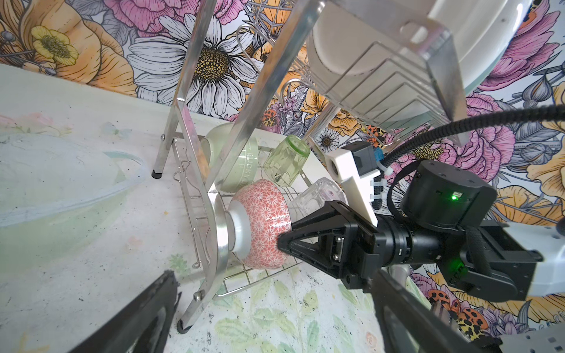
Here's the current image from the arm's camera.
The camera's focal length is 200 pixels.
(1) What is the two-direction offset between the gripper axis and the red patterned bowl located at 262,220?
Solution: Left 1.2 centimetres and down 6.4 centimetres.
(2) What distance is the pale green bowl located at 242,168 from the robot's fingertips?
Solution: Roughly 21.8 centimetres.
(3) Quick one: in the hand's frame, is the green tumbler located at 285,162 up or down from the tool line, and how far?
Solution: Down 9.1 centimetres.
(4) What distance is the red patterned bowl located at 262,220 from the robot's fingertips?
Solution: Roughly 13.7 centimetres.
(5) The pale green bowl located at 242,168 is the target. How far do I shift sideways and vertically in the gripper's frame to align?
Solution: Left 4.6 centimetres and down 4.5 centimetres.
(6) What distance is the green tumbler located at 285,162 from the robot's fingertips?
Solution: Roughly 34.5 centimetres.
